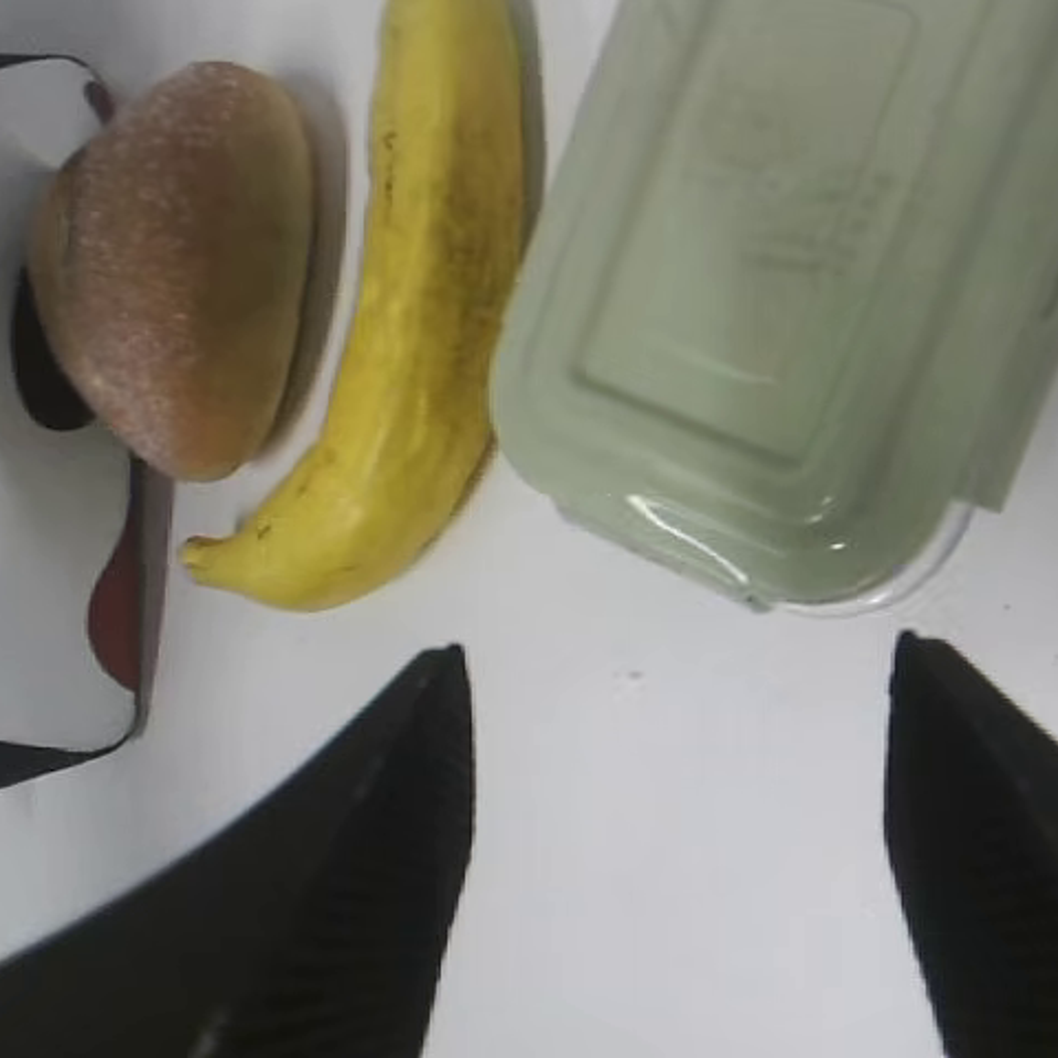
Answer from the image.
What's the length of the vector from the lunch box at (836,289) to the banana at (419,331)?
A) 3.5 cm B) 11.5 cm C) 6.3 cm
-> B
